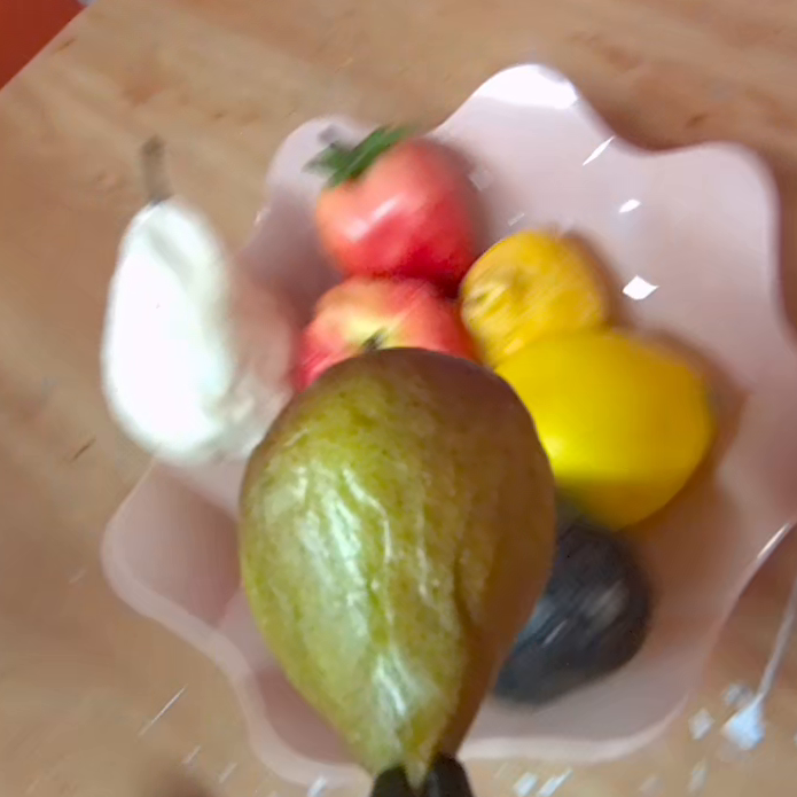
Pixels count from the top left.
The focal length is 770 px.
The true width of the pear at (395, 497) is 0.04 meters.
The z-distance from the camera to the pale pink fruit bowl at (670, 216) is 0.30 meters.
